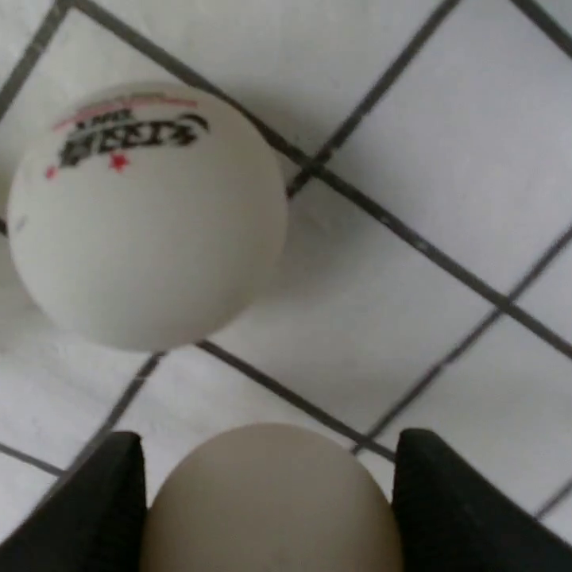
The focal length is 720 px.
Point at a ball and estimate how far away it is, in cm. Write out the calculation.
Position in the image: (148, 203)
Endpoints: (46, 313), (249, 122)
Size in the image = √((249 - 46)² + (313 - 122)²) = 279 px
Real size ≈ 3.8 cm
Distance from the camera = focal length · real size / size in the image = 720 · 3.8 / 279 = 9.8 cm
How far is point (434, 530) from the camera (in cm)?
9.5
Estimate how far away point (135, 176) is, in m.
0.088
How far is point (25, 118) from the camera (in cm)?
11.6
